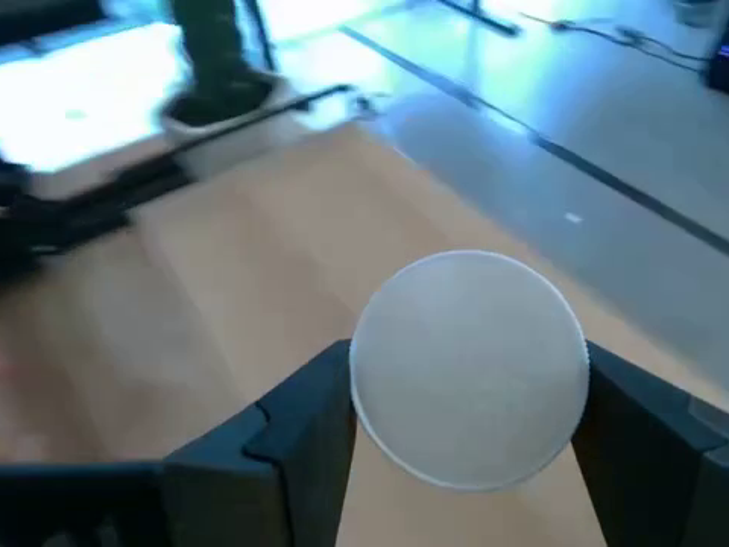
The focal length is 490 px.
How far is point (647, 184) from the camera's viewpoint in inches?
72.47

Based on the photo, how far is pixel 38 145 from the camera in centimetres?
74.8

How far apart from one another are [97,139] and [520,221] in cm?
141.2

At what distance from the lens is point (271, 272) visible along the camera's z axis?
0.32 metres

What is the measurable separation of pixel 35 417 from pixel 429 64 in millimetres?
2631

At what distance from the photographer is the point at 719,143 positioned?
1.97 meters

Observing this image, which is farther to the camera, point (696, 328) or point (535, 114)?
point (535, 114)

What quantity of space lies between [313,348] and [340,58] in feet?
9.18

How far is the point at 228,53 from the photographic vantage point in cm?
47.0

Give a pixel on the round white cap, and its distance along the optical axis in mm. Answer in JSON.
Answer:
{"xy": [470, 369], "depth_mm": 87}

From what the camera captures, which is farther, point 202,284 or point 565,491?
point 202,284

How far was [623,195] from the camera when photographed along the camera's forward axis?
181.5 cm

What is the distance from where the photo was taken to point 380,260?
32.0 cm

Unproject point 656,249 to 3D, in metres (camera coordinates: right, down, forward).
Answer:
(1.017, -0.082, 1.615)

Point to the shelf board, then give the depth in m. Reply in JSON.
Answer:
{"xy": [224, 289], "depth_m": 0.319}

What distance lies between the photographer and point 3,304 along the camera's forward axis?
0.54 metres

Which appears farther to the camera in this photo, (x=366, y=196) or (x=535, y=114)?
(x=535, y=114)

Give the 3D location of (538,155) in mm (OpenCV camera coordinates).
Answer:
(741, -501, 2029)

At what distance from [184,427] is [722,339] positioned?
1.52m
